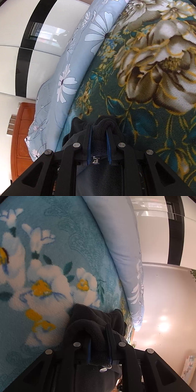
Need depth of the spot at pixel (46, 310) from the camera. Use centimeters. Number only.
9.6
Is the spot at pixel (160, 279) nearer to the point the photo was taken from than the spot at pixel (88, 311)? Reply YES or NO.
NO
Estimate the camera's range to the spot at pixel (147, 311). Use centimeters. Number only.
212.1
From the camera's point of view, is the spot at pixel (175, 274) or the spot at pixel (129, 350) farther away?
spot at pixel (175, 274)
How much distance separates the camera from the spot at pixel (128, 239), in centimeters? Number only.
21.3
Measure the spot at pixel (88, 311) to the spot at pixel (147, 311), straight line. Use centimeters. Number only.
241.5
